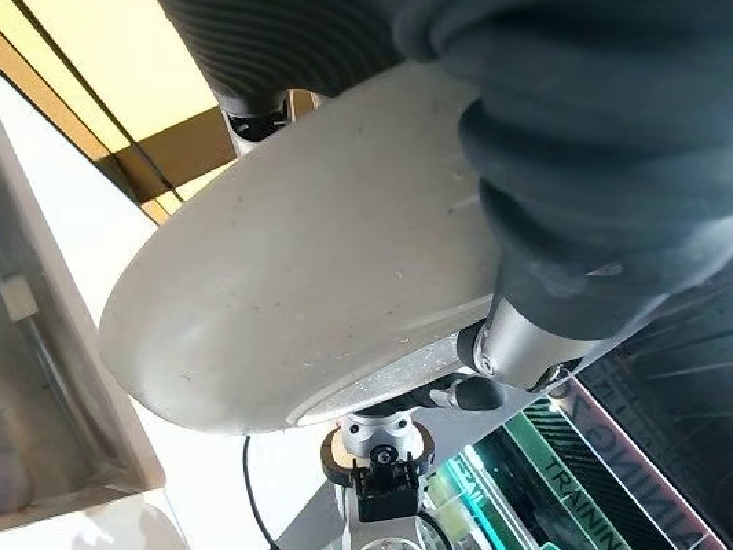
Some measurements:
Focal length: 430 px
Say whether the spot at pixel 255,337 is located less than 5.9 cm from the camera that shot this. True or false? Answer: false
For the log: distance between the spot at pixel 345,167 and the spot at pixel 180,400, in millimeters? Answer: roughly 81 mm
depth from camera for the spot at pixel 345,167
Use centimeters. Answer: roughly 8 cm
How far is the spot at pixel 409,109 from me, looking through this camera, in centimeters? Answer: roughly 7 cm
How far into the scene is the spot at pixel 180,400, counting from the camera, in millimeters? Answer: roughly 117 mm
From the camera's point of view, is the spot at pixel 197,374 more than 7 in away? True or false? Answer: false
